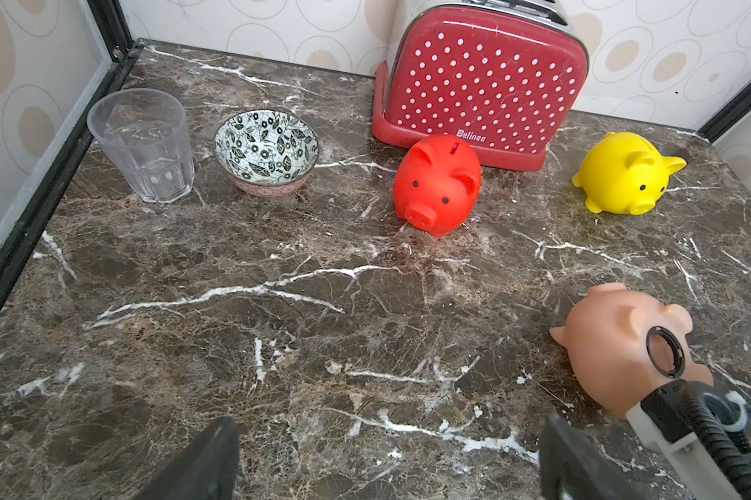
1. To get the peach-pink piggy bank at (x=622, y=333) over to the red piggy bank at (x=435, y=190), would it have to go right or left in the image?
Left.
2. Take the red polka-dot toaster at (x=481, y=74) as the reference point: in the frame, is the peach-pink piggy bank at (x=622, y=333) up or down from it?
Down.
3. The peach-pink piggy bank at (x=622, y=333) stays where it is. Does the red polka-dot toaster need to be moved left or right to reach it?
Right.
4. If the gripper moves 74 cm straight forward, do its fingertips undershoot the position level with the red polka-dot toaster? Reply YES or NO.
NO.
5. In the photo, compared with the red piggy bank at (x=435, y=190), is the red polka-dot toaster down or up?
Up.
